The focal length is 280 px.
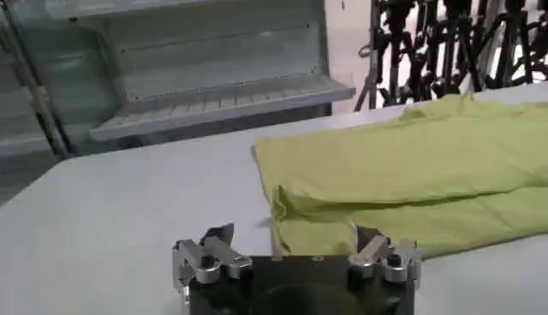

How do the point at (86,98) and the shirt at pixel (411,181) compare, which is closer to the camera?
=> The shirt at pixel (411,181)
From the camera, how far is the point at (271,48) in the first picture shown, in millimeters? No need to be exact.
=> Approximately 1240 millimetres
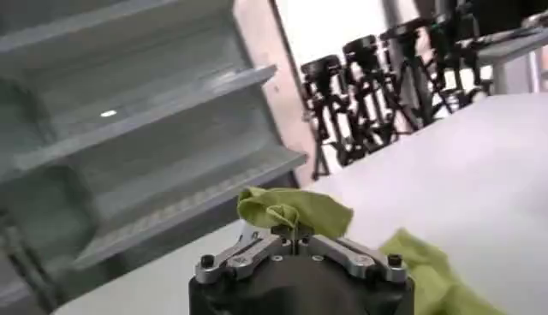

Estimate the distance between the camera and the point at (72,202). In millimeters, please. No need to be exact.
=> Approximately 1150 millimetres
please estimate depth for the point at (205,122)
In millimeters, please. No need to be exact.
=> Approximately 1342 millimetres
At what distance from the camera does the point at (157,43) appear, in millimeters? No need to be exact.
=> Approximately 1267 millimetres
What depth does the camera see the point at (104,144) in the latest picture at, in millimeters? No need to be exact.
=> Approximately 1224 millimetres
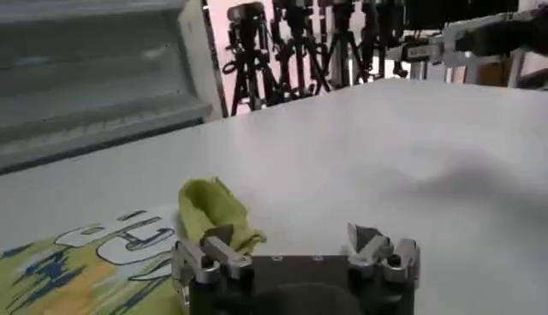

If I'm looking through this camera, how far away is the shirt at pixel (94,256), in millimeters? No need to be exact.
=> Approximately 252 millimetres
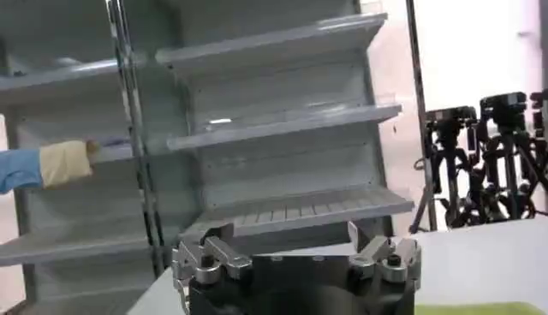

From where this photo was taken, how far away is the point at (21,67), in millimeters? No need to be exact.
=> Approximately 1484 millimetres
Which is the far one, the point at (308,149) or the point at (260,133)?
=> The point at (308,149)
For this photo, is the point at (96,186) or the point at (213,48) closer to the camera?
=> The point at (213,48)
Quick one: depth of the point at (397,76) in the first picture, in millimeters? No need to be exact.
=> Approximately 1115 millimetres
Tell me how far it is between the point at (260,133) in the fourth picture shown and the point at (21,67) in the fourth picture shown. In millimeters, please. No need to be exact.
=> Approximately 1413 millimetres
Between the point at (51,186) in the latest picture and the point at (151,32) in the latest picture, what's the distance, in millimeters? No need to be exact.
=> Approximately 714 millimetres
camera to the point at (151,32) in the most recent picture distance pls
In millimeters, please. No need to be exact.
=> Approximately 1136 millimetres
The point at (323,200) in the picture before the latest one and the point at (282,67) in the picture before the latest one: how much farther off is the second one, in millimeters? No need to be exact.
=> Approximately 981 millimetres
